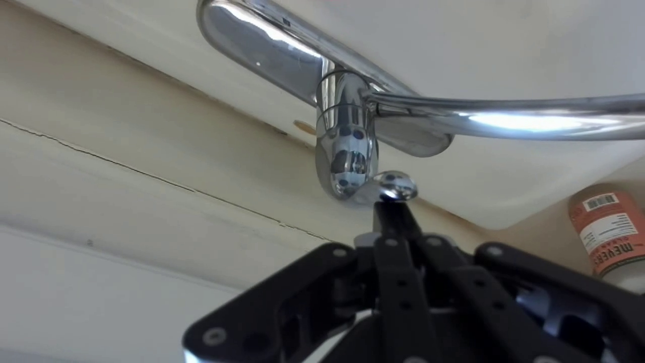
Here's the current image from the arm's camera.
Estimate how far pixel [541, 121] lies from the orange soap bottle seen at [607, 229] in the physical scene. about 29.0 cm
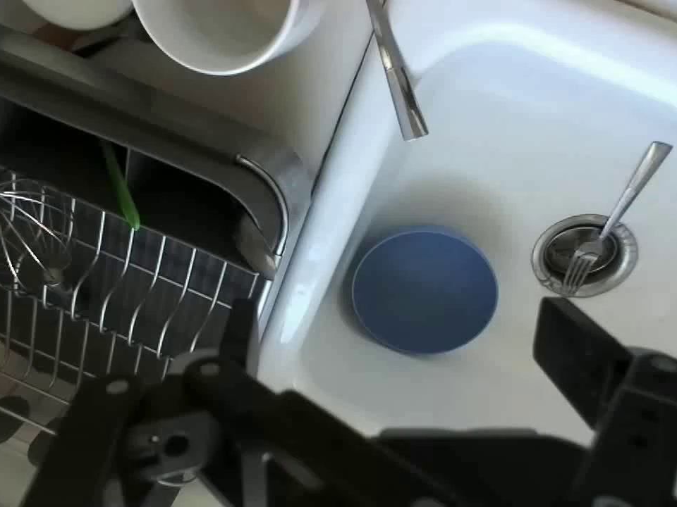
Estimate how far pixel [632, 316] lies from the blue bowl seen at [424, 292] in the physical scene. about 26.2 cm
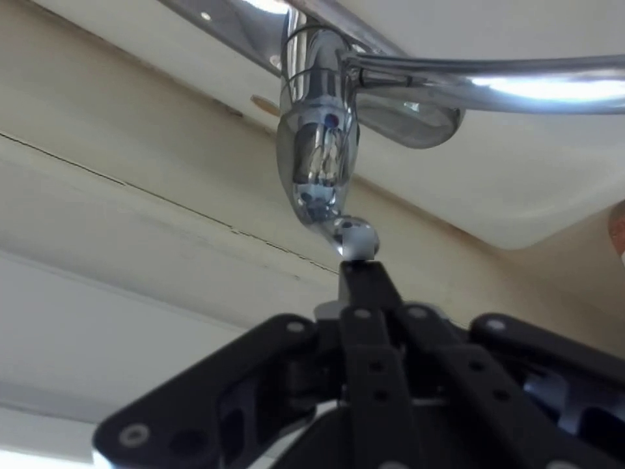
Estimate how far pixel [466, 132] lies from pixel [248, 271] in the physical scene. about 20.4 cm
